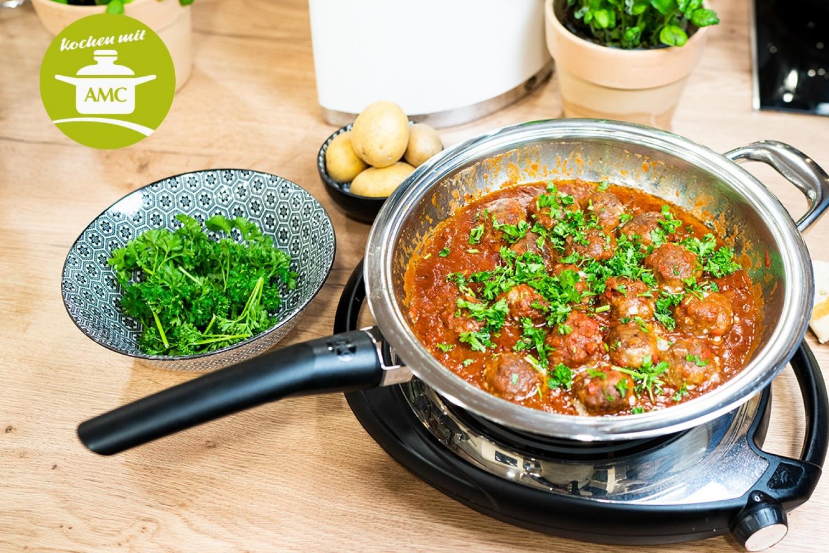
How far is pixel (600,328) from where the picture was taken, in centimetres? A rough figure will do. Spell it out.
sixty-eight centimetres
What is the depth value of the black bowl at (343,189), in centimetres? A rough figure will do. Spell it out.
eighty-four centimetres
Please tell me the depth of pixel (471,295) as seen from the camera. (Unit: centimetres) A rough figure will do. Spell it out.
seventy centimetres
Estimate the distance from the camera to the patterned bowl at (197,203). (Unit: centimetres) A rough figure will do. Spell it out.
eighty centimetres
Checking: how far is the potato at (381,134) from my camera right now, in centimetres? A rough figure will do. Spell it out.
eighty centimetres
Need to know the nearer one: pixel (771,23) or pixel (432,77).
pixel (432,77)
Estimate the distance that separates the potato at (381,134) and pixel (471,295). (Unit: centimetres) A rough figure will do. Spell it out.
eighteen centimetres
